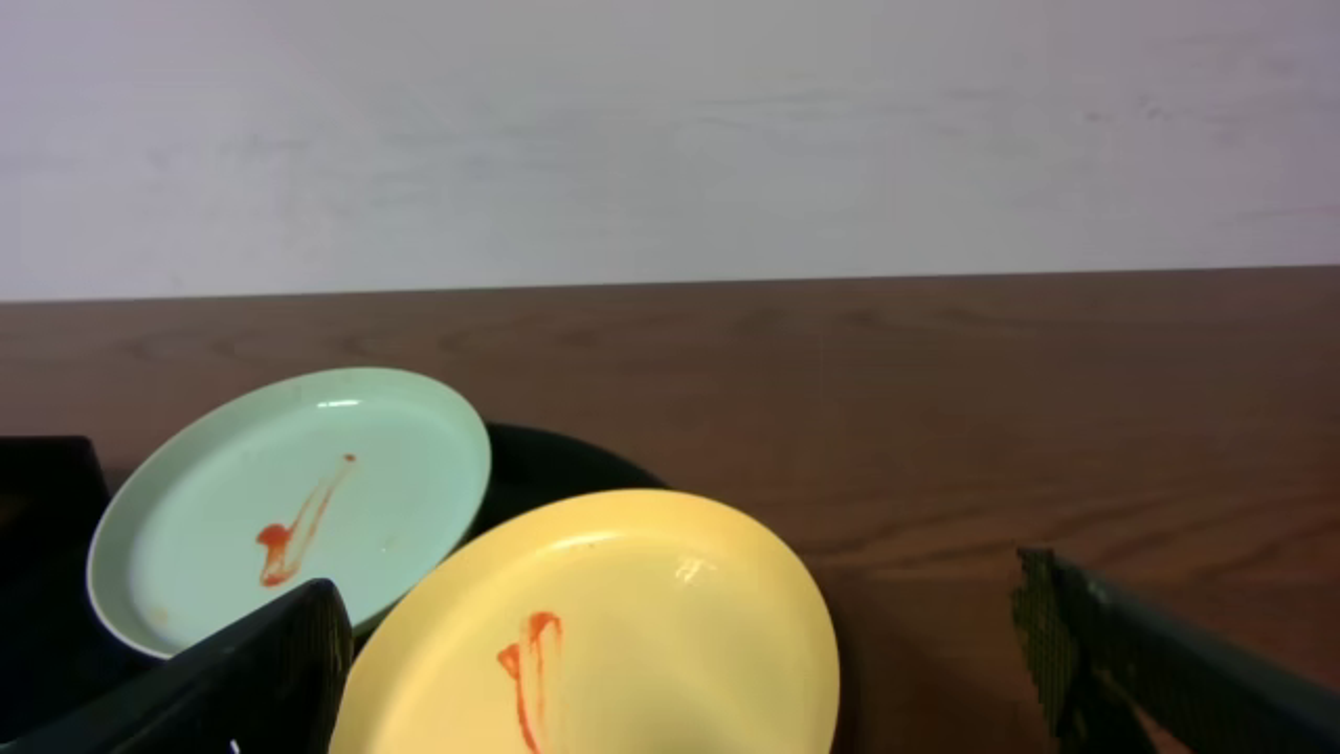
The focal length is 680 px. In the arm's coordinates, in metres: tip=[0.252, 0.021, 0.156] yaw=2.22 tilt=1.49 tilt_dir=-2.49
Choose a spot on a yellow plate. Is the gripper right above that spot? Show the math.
Yellow plate: pixel (616, 631)
Spot straight below the gripper: below the image
Error right in the image ≈ -0.029 m
Error up in the image ≈ 0.121 m
Image right, in the arm's axes = (cos(yaw), sin(yaw)) = (cos(2.22), sin(2.22)) = (-0.605, 0.797)
Image up, in the arm's axes = (-sin(yaw), cos(yaw)) = (-0.797, -0.605)
Move = error right × image right + error up × image up = -0.029 × (-0.605, 0.797) + 0.121 × (-0.797, -0.605) = (-0.079, -0.096) m
Goal = tip + move = (0.252, 0.021) + (-0.079, -0.096) = (0.173, -0.075) m
Distance to move = √((-0.079)² + (-0.096)²) = 0.124 m
Lined up (within 0.02 m)? 0.124 ≥ 0.02, so no
